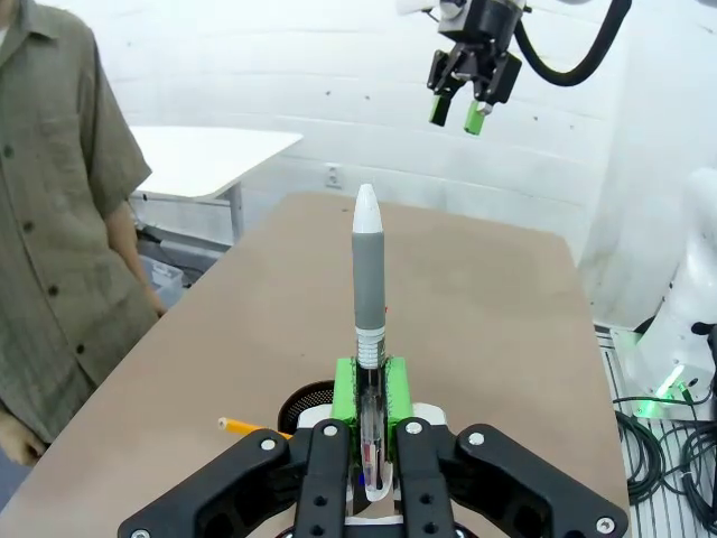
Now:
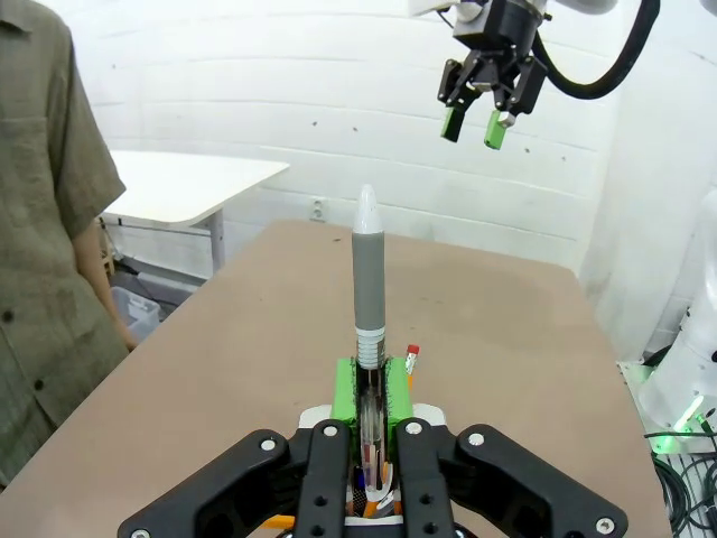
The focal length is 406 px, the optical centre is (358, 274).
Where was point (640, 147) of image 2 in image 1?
[647, 118]
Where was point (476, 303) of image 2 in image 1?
[468, 268]
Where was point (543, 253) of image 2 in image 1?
[552, 219]
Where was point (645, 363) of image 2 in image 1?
[636, 330]
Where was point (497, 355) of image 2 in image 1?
[481, 316]
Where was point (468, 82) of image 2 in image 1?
[453, 72]
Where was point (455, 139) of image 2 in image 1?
[442, 123]
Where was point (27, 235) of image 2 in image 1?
[66, 220]
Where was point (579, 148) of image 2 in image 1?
[587, 117]
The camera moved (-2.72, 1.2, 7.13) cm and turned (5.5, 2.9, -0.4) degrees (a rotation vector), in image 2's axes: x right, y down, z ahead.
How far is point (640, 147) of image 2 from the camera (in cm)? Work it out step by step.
In image 1: (647, 118)
Lens distortion: too large to triangulate
Estimated depth ≈ 131.3 cm
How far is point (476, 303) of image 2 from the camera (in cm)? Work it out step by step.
In image 1: (468, 268)
Lens distortion: small
Without the rotation = (468, 268) rotated by (-5.5, -2.9, 0.4) degrees = (446, 308)
Disparity in x = 446 - 476 = -30 px
Pixels from centre = 446 - 358 = 88 px
Depth = (focal length × move right - pixels from centre × move ahead) / disparity = (406 × (-2.72) - 88 × 7.13) / (-30) = (-1104.32 - 627.44) / (-30) = -1731.76 / (-30) = 57.7 cm
